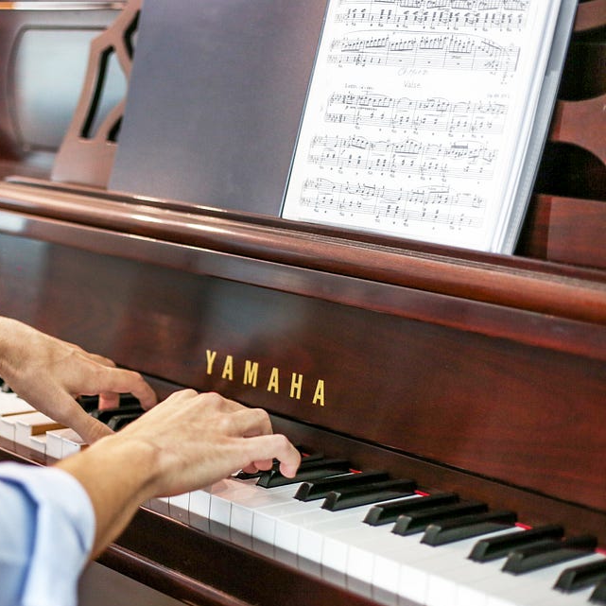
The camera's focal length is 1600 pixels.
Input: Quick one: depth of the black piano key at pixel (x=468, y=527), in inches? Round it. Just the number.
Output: 45
